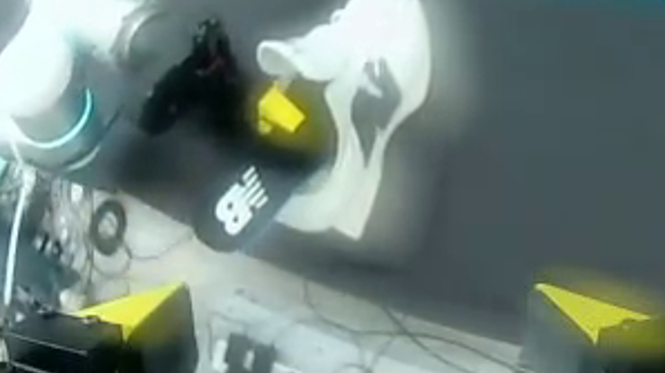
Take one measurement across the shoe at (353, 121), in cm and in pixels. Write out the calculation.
Actual size: about 20.9 cm
Edges: (339, 12), (366, 222)
Size in the image = sqrt((366 - 339)^2 + (222 - 12)^2) = 212 px
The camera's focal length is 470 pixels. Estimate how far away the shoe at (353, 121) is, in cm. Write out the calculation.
Depth = focal length * actual size / size in the image = 470 * 20.9 / 212 = 46.3 cm
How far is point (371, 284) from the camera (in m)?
0.451
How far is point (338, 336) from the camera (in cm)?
106.6
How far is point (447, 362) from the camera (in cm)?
98.2
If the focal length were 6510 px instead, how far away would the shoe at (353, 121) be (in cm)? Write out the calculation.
Depth = focal length * actual size / size in the image = 6510 * 20.9 / 212 = 641.8 cm
